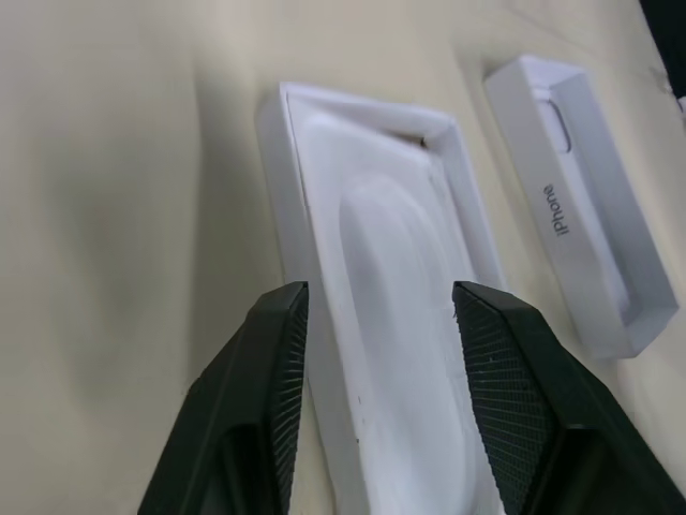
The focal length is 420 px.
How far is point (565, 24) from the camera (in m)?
0.354
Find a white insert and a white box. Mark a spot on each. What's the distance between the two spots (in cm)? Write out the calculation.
White insert: pixel (382, 224), depth ≈ 16.4 cm
White box: pixel (604, 215), depth ≈ 28.8 cm
Difference across the image ≈ 16.7 cm
Depth difference = 28.8 − 16.4 = 12.4 cm
Straight-line distance = √(difference across the image² + depth difference²) = √(16.7² + 12.4²) = 20.8 cm
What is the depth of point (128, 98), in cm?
12.2
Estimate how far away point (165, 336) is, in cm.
11.1
